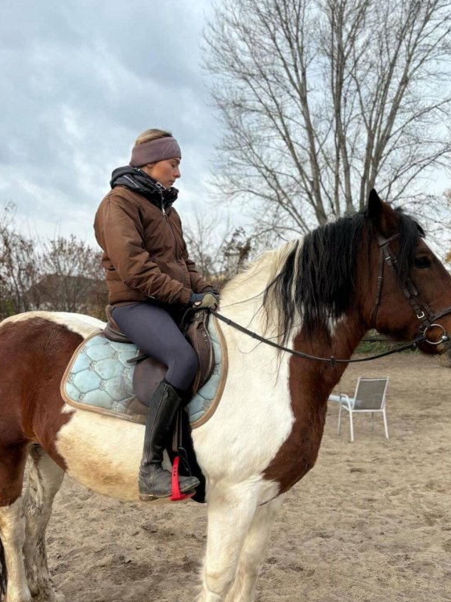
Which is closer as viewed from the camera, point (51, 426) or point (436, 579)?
point (51, 426)

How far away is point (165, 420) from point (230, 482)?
431 millimetres

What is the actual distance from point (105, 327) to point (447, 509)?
3.86 metres

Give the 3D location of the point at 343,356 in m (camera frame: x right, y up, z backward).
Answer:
(0.59, -0.28, -2.67)

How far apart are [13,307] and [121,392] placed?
1043cm

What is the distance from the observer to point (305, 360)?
261 cm

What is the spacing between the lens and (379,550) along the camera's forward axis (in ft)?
13.4

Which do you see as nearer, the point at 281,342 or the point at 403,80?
the point at 281,342

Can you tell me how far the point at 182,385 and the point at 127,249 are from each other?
0.69 metres

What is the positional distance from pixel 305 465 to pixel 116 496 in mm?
988

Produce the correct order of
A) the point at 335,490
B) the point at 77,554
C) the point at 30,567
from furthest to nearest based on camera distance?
1. the point at 335,490
2. the point at 77,554
3. the point at 30,567

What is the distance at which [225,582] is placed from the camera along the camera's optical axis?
2.47 metres

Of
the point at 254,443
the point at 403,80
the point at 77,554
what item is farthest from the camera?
the point at 403,80

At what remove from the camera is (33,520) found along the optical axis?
3220 mm

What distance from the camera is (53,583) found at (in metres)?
3.45

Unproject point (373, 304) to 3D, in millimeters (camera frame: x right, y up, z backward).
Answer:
(714, -21, -2581)

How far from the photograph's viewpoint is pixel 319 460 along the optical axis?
674cm

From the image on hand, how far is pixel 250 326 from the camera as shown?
272cm

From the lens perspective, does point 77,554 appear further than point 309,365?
Yes

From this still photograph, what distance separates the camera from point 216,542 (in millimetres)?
2446

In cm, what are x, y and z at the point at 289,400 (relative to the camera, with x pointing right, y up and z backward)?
(30, -48, -252)

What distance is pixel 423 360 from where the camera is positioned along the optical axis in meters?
18.2

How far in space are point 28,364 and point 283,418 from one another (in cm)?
146
